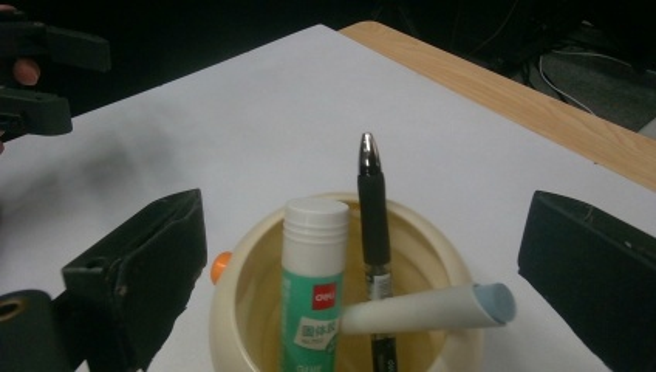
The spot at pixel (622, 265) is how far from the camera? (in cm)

6.3 cm.

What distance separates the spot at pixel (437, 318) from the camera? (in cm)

10.4 cm.

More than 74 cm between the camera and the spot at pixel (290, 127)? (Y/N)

N.

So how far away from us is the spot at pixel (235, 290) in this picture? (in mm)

123 mm.

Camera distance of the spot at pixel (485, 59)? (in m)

1.470 m.

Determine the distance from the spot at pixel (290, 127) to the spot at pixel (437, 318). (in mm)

270 mm.

